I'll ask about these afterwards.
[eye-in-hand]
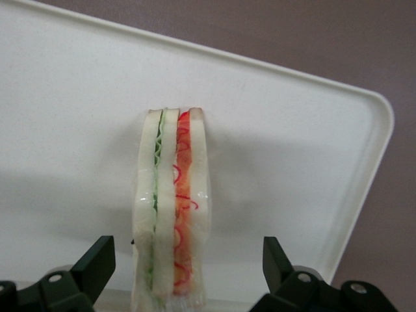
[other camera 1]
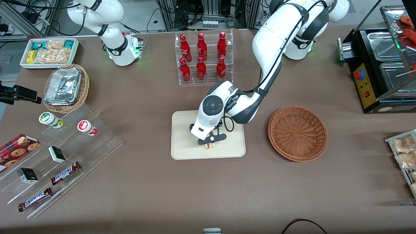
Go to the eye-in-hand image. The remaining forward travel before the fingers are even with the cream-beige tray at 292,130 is 79 mm.
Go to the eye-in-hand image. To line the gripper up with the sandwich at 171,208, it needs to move 11 mm to the left.
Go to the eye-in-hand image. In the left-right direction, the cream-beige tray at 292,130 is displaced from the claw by 89 mm to the right.
